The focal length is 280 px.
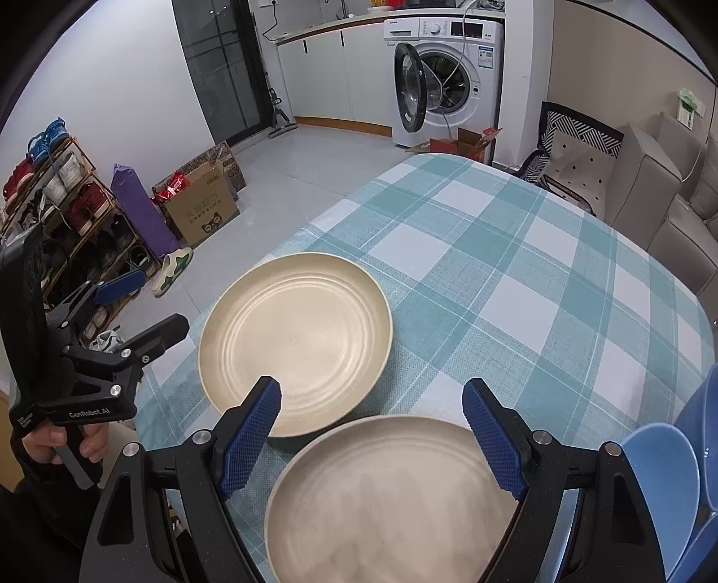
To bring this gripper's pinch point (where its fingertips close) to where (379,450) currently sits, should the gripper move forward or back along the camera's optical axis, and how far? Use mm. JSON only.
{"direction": "forward", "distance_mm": 64}

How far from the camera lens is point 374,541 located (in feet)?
0.507

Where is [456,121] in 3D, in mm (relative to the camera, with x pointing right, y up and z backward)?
(419, 941, -1087)

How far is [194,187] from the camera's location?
0.944 m

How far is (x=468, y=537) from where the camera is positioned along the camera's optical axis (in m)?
0.146

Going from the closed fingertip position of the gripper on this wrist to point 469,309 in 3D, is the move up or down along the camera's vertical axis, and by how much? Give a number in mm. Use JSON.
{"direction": "up", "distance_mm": 38}

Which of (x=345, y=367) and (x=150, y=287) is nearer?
(x=345, y=367)

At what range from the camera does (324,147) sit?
1593 mm

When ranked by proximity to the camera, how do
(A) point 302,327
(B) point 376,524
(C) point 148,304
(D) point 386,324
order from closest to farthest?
(B) point 376,524 → (D) point 386,324 → (A) point 302,327 → (C) point 148,304

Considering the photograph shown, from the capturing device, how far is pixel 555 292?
0.273 metres

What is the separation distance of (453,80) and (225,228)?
1.331m

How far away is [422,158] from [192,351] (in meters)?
0.501

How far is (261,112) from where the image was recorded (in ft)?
5.756

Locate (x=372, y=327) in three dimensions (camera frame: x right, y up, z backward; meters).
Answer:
(0.000, -0.016, -0.255)

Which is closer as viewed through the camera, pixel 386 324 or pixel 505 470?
pixel 505 470

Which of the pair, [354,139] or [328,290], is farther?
[354,139]

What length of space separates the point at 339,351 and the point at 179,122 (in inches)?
61.48

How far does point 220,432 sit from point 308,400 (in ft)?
0.523

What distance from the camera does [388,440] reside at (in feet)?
0.641

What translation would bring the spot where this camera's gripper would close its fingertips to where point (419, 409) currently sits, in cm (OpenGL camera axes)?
(4.0, -4.8, -9.3)

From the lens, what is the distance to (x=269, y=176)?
144.1 cm

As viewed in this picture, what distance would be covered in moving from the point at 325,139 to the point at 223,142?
76.8 centimetres

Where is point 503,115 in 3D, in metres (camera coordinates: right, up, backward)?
(0.616, 0.908, -0.937)

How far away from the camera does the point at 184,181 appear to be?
932mm

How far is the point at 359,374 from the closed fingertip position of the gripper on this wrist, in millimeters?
106

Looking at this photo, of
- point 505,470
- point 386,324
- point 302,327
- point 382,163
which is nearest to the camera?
point 505,470

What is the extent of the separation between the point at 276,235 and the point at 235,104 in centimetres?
157.8
